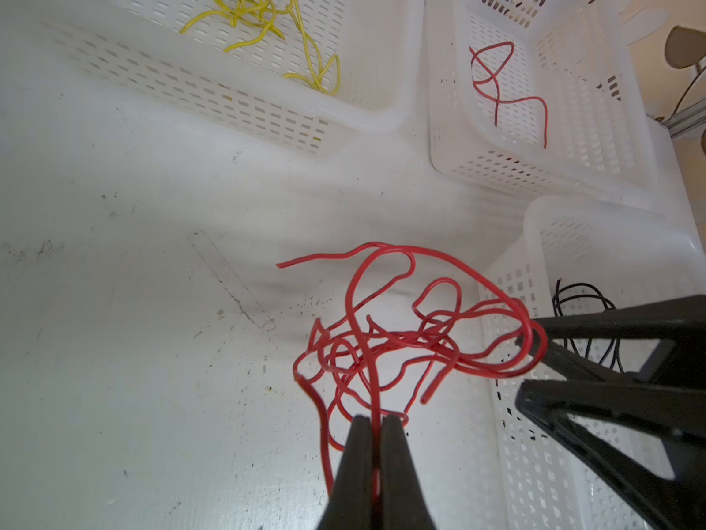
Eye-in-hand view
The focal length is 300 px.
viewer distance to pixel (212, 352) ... 21.9 cm.
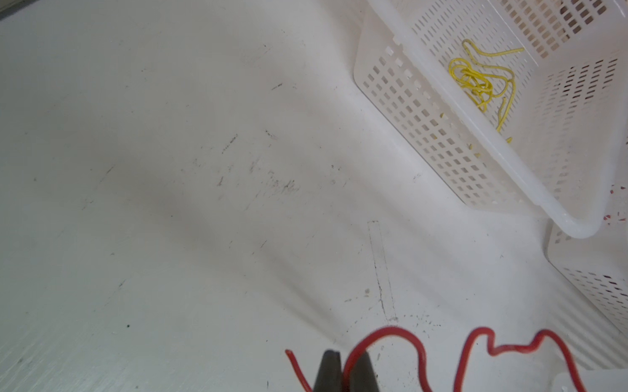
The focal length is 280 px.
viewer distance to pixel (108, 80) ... 22.1 cm.
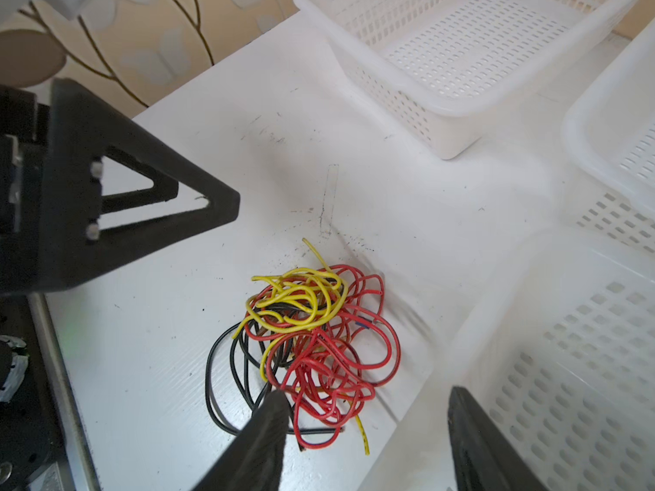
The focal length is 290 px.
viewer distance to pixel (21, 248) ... 10.8 cm.
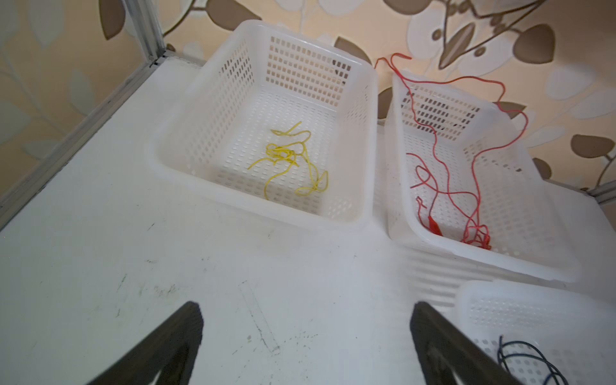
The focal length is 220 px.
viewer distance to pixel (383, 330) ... 29.3 cm.
